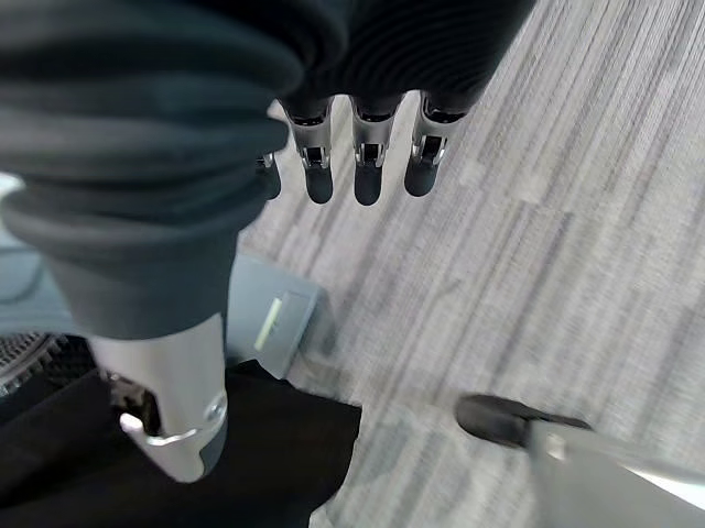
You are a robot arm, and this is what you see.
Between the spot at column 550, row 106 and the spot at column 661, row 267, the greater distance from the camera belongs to the spot at column 550, row 106.
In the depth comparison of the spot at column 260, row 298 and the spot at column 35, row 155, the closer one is the spot at column 35, row 155.
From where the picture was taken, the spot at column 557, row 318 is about fifty-five centimetres away.
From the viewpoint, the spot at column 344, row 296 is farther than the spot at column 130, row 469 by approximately forty-nine centimetres.
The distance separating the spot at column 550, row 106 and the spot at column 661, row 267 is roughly thirty-one centimetres.
